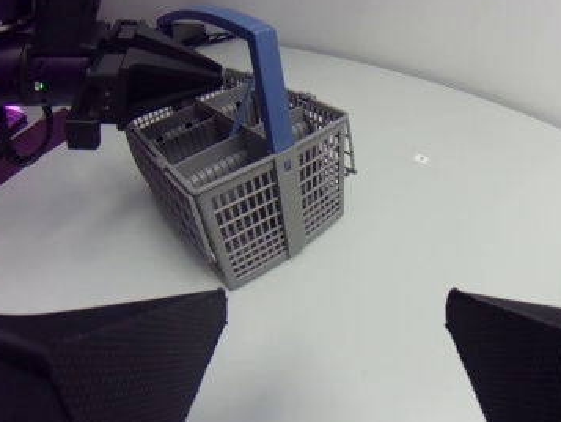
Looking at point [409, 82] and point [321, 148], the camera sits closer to point [321, 148].
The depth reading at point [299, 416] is 22.4 centimetres.
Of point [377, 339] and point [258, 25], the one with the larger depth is point [377, 339].
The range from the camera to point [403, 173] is 41.4 centimetres.
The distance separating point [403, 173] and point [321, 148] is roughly 16.9 centimetres.
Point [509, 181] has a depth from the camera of 37.6 centimetres.
